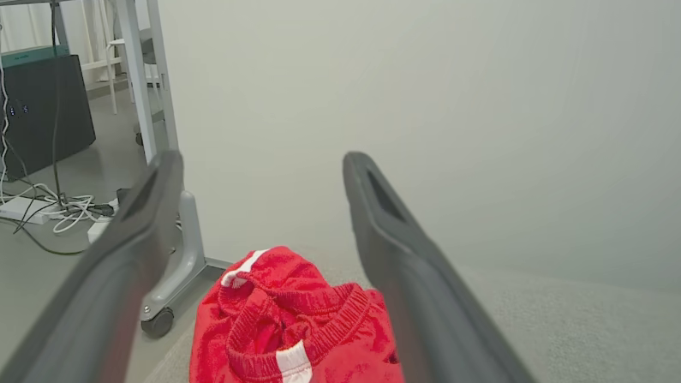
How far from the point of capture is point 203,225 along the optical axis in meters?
0.957

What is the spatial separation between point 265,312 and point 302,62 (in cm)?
48.5

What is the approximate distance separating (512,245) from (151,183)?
730 millimetres

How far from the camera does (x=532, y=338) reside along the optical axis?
14.57 inches

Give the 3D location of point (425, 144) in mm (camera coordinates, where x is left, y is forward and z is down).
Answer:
(-138, 712, -78)

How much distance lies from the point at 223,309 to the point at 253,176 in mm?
504

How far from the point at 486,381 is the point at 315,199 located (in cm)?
76.4

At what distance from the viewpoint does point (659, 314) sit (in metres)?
0.399

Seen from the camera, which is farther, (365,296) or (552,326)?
(552,326)

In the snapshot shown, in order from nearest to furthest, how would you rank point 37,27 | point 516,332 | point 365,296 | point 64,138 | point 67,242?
point 365,296, point 516,332, point 67,242, point 64,138, point 37,27

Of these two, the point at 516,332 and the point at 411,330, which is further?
the point at 516,332

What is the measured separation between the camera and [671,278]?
68.7cm

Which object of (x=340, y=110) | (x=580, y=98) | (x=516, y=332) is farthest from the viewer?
(x=340, y=110)

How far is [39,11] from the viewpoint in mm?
1946

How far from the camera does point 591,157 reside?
0.646 m

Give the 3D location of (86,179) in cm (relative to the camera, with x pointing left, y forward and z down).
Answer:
(104.0, 162.1, -4.0)

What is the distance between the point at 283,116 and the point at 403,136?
0.218 meters

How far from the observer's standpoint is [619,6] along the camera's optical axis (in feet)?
1.819

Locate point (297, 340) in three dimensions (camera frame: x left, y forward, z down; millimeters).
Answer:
(32, 325, 109)

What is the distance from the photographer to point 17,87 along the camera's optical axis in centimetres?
157.3

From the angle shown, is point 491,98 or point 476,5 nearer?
point 476,5

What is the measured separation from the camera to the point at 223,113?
2.647 ft

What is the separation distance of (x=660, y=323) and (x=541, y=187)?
324mm
